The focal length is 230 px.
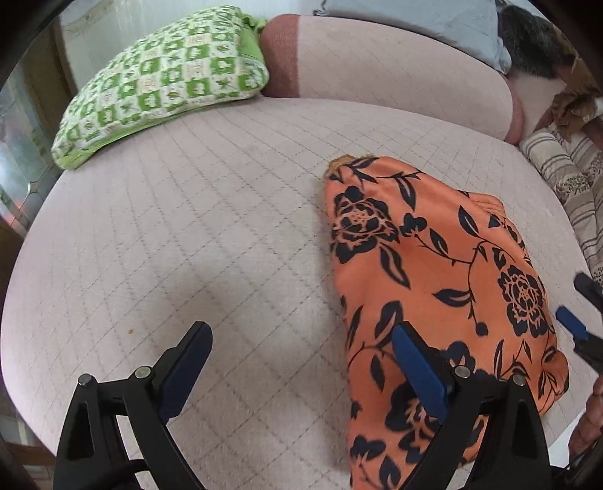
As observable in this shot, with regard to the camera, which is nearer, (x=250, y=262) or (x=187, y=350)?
(x=187, y=350)

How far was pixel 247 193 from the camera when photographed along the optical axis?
0.229 metres

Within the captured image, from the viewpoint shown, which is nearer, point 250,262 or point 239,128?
point 250,262

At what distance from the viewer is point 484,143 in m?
0.341

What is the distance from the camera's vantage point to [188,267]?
18.6 cm

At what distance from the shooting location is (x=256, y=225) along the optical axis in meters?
0.207

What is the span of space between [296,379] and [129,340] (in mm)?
147

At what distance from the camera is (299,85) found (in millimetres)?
397

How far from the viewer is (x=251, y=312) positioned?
166mm

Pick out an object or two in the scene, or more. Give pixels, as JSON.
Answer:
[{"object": "orange floral garment", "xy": [433, 283]}]

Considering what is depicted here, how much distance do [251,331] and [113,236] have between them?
0.208m

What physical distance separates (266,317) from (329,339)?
4.9 cm

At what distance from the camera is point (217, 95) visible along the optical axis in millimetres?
317

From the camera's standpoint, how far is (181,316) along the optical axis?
16.3 centimetres

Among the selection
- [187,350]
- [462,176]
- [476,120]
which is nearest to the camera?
[187,350]

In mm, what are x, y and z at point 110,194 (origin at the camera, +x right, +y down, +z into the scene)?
(-281, -91, 246)

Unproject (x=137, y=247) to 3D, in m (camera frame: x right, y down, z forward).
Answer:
(-0.172, -0.009, 0.200)

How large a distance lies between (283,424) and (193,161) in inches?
12.01
